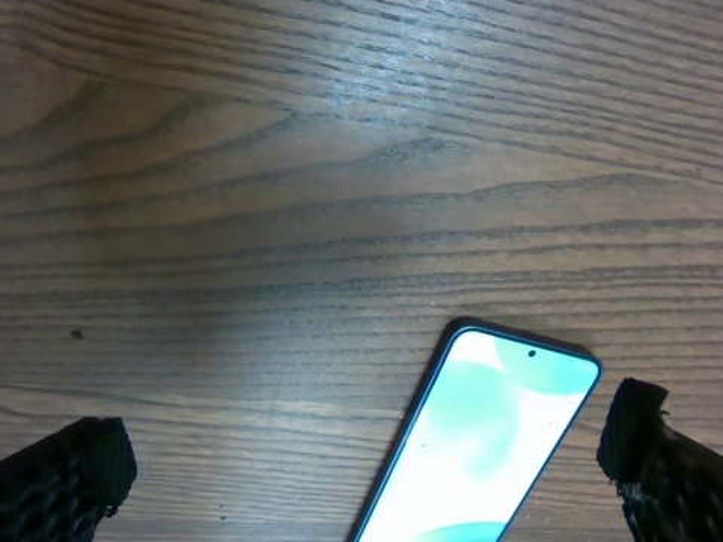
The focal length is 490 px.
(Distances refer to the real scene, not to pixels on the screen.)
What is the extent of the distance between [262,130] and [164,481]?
0.162 m

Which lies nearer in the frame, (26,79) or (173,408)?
(26,79)

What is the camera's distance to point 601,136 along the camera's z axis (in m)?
0.185

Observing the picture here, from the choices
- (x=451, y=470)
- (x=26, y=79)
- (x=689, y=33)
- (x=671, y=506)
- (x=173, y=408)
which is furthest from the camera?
(x=451, y=470)

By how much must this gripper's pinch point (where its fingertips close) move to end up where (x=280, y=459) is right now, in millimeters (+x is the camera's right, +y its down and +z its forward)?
(-34, 53, 128)

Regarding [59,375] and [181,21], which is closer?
[181,21]

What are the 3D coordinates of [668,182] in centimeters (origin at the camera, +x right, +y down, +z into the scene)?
(12.2, -3.5, 19.7)

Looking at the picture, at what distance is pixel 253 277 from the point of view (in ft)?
0.610

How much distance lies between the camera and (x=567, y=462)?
0.824 ft

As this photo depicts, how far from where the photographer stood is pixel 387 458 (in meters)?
0.232

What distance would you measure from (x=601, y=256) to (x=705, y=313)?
0.218 feet

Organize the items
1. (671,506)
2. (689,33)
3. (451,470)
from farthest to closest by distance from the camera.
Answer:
1. (451,470)
2. (689,33)
3. (671,506)

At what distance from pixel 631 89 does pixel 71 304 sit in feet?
0.726

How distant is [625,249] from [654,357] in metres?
0.063

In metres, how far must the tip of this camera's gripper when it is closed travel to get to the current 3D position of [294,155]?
0.108

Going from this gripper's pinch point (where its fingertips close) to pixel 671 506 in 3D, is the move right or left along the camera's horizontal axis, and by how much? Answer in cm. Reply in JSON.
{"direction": "right", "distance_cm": 5.3}

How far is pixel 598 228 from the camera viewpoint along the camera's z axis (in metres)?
0.200

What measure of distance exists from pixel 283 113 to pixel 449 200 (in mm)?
68

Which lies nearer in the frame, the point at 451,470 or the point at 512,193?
the point at 512,193

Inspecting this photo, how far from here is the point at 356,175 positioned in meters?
0.177

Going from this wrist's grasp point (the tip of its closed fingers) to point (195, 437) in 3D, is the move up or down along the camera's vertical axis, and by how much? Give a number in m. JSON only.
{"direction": "down", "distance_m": 0.039}

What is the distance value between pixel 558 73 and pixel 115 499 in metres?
0.182

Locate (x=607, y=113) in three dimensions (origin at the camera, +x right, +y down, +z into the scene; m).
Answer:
(0.091, -0.058, 0.182)

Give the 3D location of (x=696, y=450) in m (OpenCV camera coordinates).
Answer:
(0.052, 0.028, 0.076)

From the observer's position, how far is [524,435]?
227 mm

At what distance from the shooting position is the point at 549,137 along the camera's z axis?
0.182 metres

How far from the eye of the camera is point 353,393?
21.4 cm
